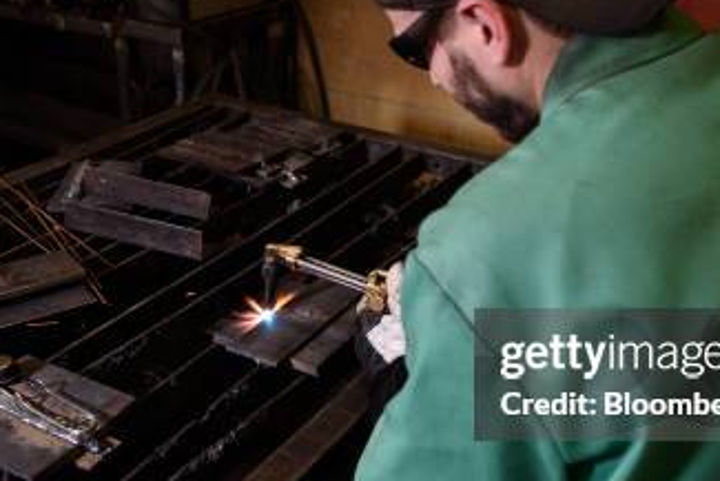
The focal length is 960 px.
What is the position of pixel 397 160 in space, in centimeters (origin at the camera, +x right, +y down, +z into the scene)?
(8, -17, 204)

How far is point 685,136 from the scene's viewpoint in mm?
822

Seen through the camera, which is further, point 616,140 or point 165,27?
point 165,27

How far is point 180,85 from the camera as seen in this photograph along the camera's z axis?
3.04 meters

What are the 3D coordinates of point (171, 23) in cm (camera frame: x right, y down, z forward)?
(-59, -68, 301)

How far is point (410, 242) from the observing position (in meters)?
1.76

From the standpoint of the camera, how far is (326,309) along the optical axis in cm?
151

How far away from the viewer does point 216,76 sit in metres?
3.22

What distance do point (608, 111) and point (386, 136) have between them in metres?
1.29

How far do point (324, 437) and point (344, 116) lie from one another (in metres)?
2.45

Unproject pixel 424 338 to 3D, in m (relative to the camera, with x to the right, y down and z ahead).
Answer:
(0.06, 0.09, 0.85)

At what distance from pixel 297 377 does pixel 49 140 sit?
231 cm

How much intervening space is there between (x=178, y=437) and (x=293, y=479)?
19 cm

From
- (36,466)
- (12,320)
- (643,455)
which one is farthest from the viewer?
(12,320)

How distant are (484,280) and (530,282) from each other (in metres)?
0.04

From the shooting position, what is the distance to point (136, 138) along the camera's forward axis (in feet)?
6.85

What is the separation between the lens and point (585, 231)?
0.78 m

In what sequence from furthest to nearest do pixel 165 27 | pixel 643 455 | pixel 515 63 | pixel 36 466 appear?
pixel 165 27
pixel 36 466
pixel 515 63
pixel 643 455

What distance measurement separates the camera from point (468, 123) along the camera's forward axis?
3301 millimetres

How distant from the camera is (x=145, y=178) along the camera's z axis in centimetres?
177

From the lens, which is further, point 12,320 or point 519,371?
point 12,320

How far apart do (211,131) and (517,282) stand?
4.50 feet
